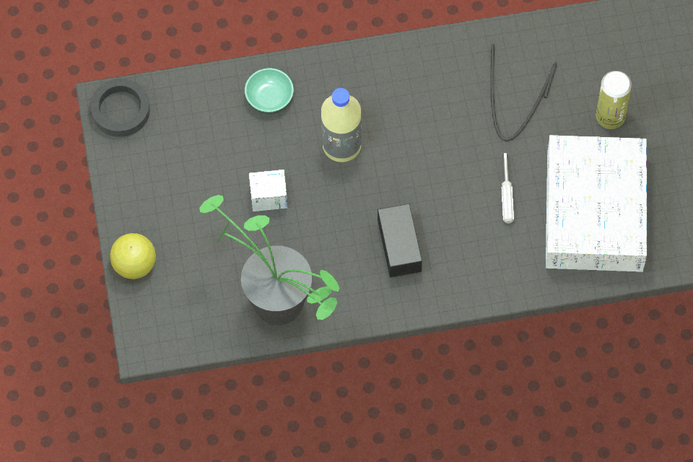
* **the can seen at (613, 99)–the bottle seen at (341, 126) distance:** 0.48 m
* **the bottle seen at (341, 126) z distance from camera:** 4.75 m
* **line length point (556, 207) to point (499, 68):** 0.33 m
